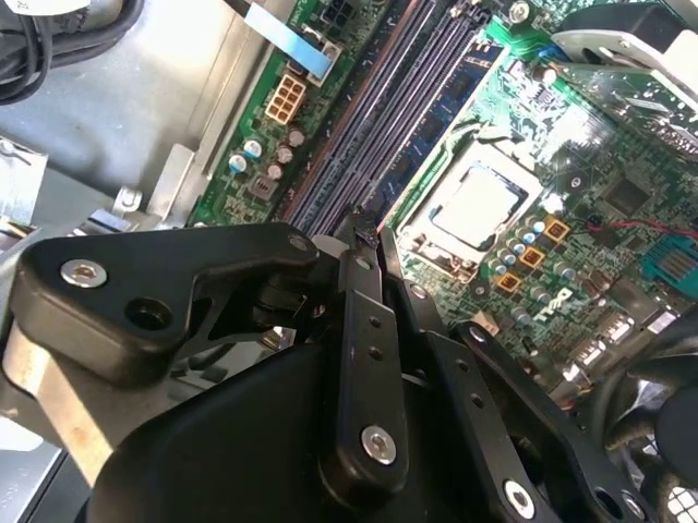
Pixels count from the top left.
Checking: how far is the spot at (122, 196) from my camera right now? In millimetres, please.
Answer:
It's roughly 199 mm from the lens.
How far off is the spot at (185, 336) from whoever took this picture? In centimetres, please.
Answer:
Maybe 7.0 cm.
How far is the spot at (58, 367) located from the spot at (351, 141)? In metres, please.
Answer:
0.152 m
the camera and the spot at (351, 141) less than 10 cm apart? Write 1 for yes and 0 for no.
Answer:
0
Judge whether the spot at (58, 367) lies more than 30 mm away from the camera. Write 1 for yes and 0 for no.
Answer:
1
